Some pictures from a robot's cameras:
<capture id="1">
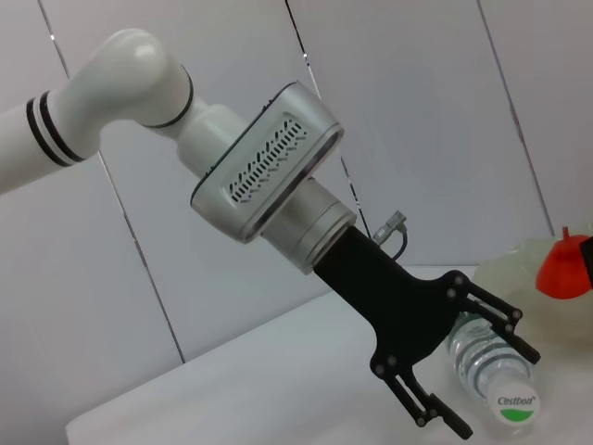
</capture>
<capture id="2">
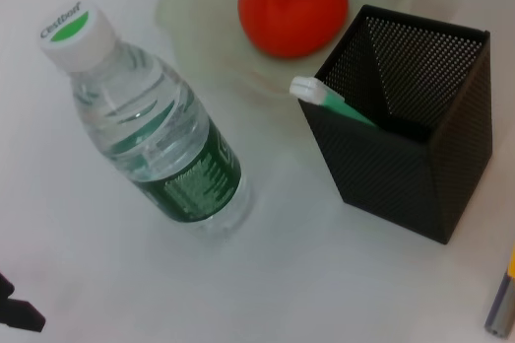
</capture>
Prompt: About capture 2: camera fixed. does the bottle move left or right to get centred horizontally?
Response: Right

